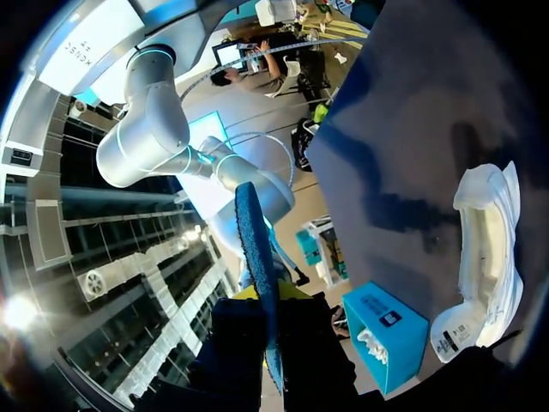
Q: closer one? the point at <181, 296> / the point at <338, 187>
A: The point at <338, 187>.
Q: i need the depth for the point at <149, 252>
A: 3.74 m.
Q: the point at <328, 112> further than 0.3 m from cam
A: Yes.
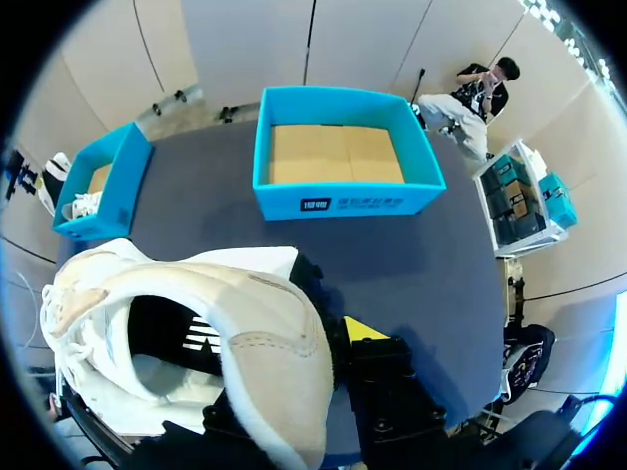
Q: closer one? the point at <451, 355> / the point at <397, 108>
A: The point at <451, 355>.
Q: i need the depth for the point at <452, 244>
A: 0.48 m.
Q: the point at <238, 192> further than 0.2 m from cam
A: Yes.
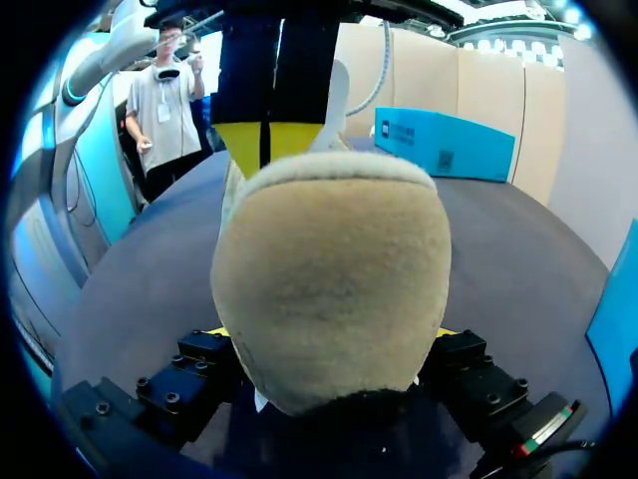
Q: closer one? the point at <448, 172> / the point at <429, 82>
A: The point at <448, 172>.
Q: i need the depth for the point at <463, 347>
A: 0.06 m.
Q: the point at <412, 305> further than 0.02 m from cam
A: Yes.
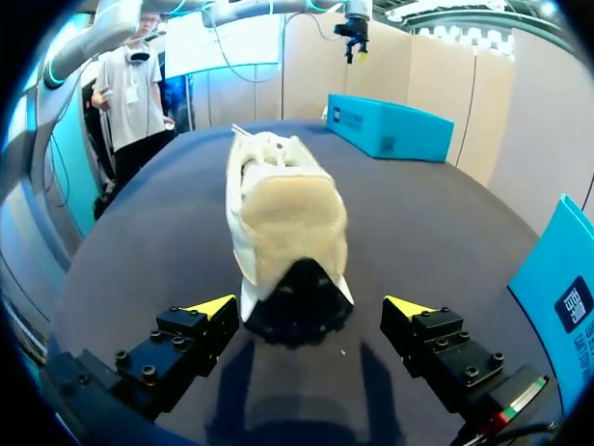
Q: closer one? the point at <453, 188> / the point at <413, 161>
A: The point at <453, 188>.
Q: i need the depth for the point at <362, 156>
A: 0.47 m.
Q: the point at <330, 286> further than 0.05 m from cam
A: Yes.
